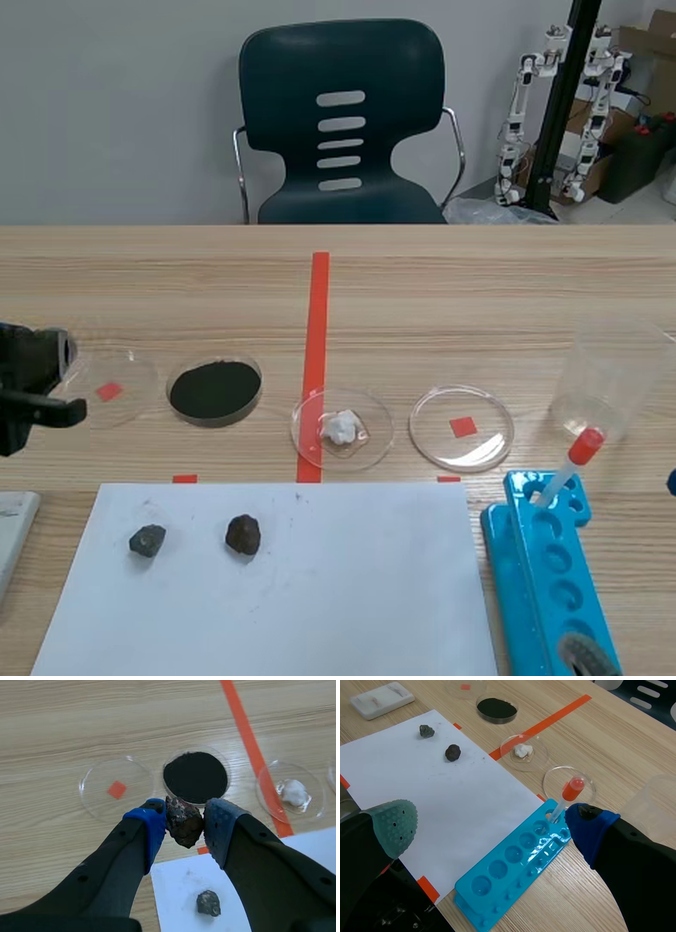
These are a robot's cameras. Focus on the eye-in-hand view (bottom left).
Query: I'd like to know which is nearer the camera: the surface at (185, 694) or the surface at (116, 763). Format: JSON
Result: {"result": "surface at (116, 763)"}
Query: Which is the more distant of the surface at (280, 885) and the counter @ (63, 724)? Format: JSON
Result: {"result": "counter @ (63, 724)"}
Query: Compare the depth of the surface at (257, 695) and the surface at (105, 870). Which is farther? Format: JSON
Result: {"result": "surface at (257, 695)"}
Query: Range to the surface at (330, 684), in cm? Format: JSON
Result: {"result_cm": 38.7}
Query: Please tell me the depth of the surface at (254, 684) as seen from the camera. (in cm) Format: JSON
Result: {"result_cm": 38.1}
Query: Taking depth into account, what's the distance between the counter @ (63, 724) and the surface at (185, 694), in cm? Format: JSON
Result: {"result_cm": 18.9}
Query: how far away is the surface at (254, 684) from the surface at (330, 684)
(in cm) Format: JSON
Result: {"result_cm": 12.6}
